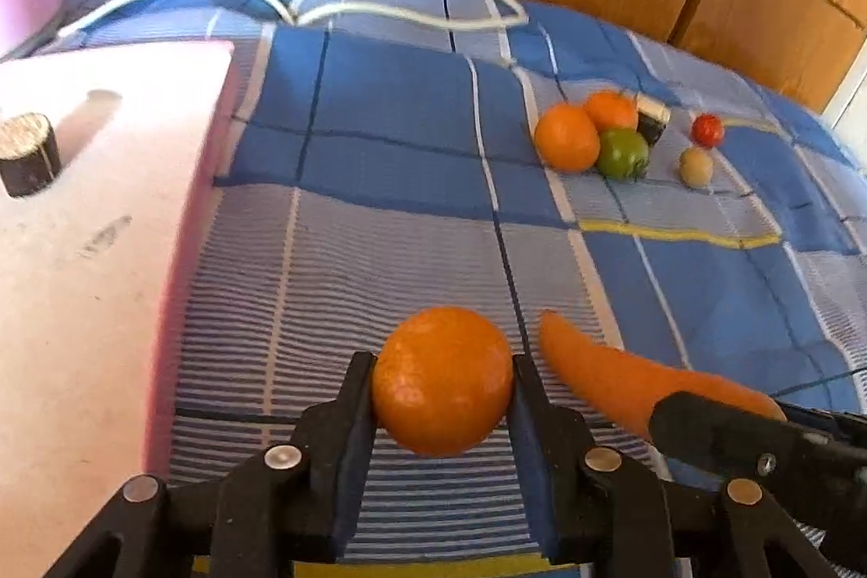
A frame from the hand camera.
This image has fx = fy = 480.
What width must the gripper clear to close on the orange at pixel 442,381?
3.1 cm
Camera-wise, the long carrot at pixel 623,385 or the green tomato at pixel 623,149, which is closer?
the long carrot
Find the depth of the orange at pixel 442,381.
9.6 cm
